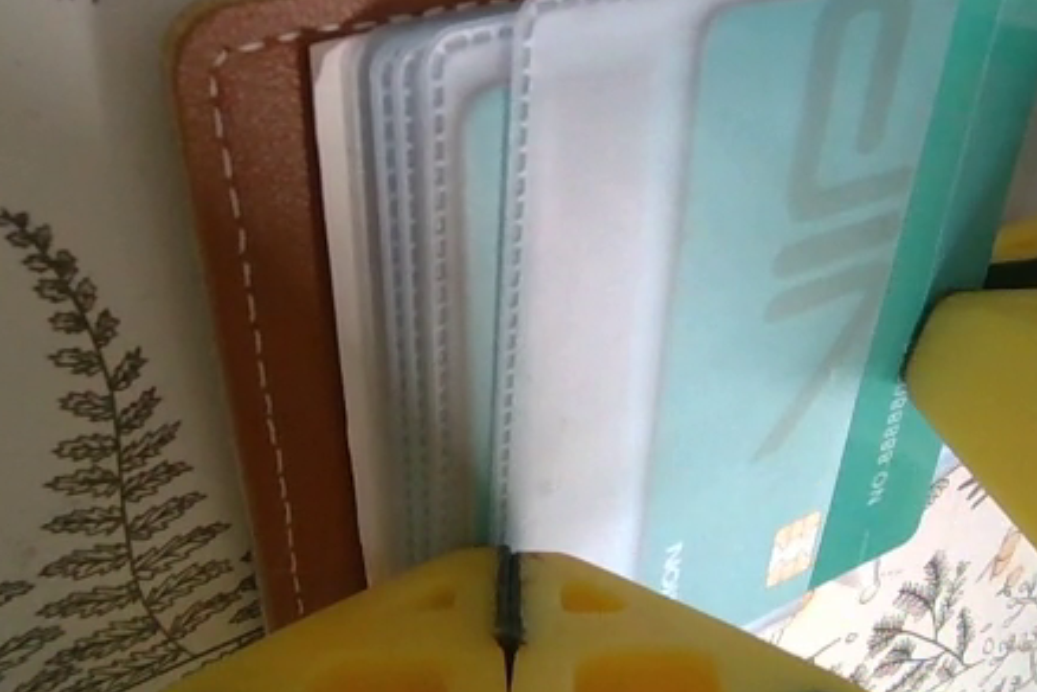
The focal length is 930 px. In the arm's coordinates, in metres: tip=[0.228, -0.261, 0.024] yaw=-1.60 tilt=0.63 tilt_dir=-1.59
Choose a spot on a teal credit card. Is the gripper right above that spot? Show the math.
Teal credit card: pixel (855, 114)
Where the gripper would land: (442, 532)
Gap right in the image ≈ 0.043 m
Gap up in the image ≈ 0.043 m
Image right, in the arm's axes = (cos(yaw), sin(yaw)) = (cos(-1.60), sin(-1.60)) = (-0.029, -1.000)
Image up, in the arm's axes = (-sin(yaw), cos(yaw)) = (1.000, -0.029)
Move = gap right × image right + gap up × image up = 0.043 × (-0.029, -1.000) + 0.043 × (1.000, -0.029) = (0.042, -0.044) m
New position = tip + move = (0.228, -0.261) + (0.042, -0.044) = (0.270, -0.305) m
Distance to move = √(0.042² + (-0.044)²) = 0.061 m
Lined up (within 0.02 m)? 0.061 ≥ 0.02, so no
